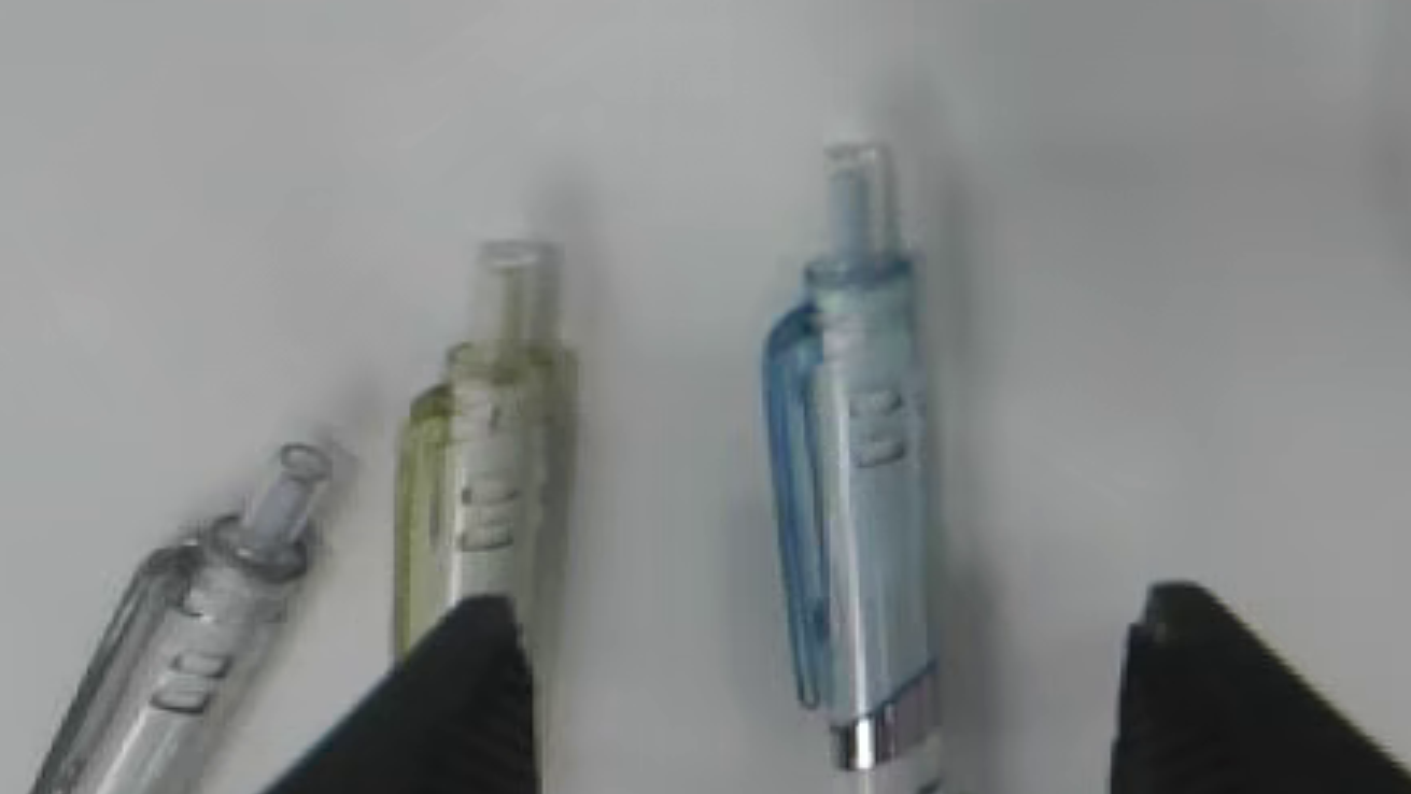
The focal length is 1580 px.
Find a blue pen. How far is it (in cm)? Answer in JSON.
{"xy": [847, 437], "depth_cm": 15.9}
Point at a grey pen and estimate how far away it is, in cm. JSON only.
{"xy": [201, 605], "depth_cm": 16.7}
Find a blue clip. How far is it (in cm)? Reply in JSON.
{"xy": [792, 346], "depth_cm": 15.8}
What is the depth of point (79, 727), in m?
0.174
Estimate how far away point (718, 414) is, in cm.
16.5
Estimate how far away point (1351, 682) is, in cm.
16.6
